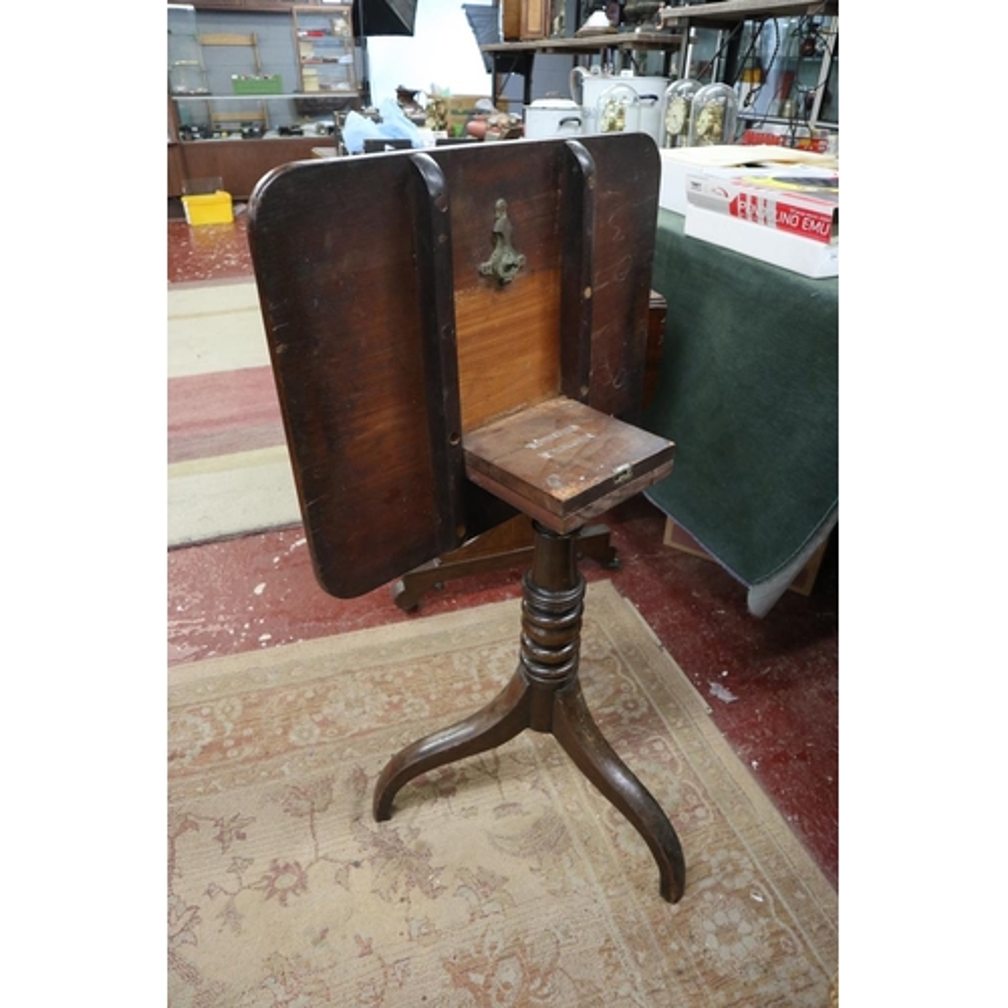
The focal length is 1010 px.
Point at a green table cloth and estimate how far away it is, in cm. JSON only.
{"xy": [748, 408], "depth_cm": 178.5}
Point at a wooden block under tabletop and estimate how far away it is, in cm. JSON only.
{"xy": [565, 462], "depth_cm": 127.7}
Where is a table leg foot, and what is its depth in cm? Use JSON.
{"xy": [619, 787], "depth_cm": 155.5}
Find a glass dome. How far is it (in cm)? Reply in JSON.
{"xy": [678, 111], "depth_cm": 244.9}
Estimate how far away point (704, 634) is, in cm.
204.1
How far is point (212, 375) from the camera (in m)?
3.29
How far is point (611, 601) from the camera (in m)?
2.13
